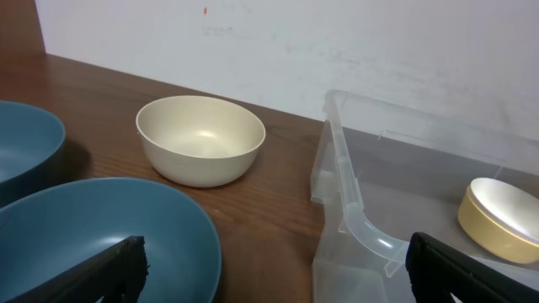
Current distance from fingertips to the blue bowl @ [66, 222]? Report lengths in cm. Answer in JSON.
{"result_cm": 23.5}
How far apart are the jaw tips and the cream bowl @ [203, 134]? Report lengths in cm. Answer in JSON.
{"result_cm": 36.6}
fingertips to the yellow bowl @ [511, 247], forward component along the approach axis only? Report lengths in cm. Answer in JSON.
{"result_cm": 17.9}
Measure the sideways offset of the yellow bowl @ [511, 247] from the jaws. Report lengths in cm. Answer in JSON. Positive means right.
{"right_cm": 29.8}
